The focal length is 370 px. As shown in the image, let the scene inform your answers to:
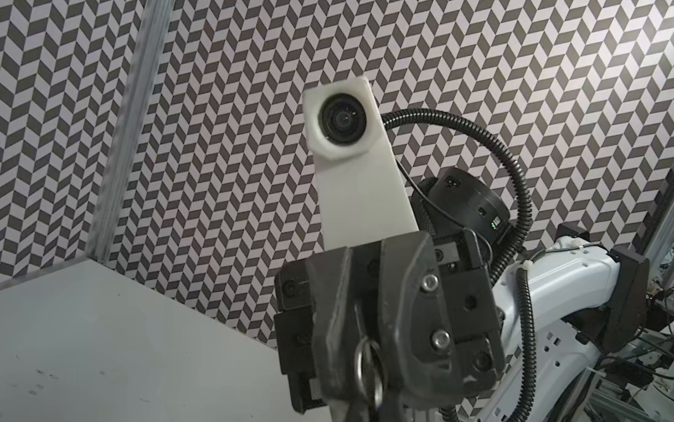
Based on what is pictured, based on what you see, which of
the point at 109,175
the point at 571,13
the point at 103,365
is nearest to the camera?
the point at 103,365

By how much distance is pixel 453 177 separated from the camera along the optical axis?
0.856 feet

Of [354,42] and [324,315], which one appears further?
[354,42]

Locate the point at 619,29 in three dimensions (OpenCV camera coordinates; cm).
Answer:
(48.6, -29.4, 59.7)

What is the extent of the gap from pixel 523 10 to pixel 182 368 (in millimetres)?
805

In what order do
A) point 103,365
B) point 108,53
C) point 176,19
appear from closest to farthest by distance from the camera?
point 103,365, point 108,53, point 176,19

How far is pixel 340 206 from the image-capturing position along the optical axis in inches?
7.16

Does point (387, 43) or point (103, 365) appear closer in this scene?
point (103, 365)

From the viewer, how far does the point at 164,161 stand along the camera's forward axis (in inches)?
31.56

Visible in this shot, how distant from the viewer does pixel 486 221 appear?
9.98 inches

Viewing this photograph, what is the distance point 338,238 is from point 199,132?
26.59 inches

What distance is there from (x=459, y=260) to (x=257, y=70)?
25.88 inches

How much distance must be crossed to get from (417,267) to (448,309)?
40 millimetres

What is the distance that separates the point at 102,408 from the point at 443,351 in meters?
0.542

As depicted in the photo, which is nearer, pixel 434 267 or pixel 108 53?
pixel 434 267

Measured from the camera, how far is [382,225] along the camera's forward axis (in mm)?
182

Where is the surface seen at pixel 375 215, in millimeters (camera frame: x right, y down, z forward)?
(20, 3, 182)

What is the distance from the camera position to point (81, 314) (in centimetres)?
64.3

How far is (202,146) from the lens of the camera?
2.565ft

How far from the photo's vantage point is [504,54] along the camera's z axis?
0.642 m

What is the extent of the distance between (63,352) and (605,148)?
0.926 meters

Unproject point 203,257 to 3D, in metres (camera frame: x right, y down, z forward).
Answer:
(-0.281, 0.096, 0.824)

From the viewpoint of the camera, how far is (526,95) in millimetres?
648
